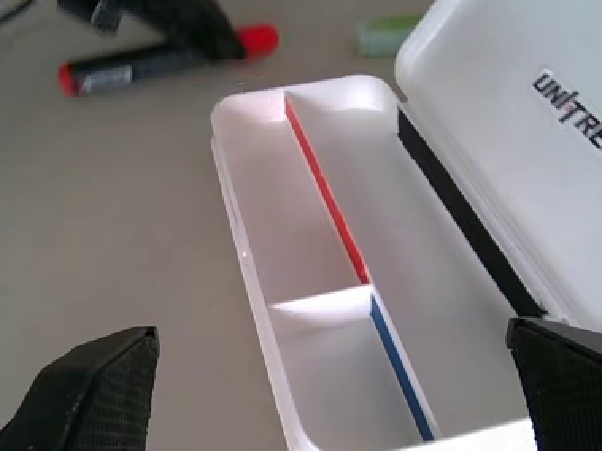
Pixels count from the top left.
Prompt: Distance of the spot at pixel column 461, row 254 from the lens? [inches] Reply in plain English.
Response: The estimated depth of the spot at pixel column 461, row 254 from the camera is 9.2 in.

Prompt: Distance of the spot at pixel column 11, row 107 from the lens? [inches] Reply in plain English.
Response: The estimated depth of the spot at pixel column 11, row 107 from the camera is 13.9 in.

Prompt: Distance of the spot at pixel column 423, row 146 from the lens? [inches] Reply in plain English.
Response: The estimated depth of the spot at pixel column 423, row 146 from the camera is 10.5 in.

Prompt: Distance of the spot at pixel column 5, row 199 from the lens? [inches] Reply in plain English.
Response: The estimated depth of the spot at pixel column 5, row 199 from the camera is 11.4 in.

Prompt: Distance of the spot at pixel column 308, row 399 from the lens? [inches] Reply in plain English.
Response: The estimated depth of the spot at pixel column 308, row 399 from the camera is 7.7 in.

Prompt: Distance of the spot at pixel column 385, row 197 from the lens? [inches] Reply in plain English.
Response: The estimated depth of the spot at pixel column 385, row 197 from the camera is 10.3 in.

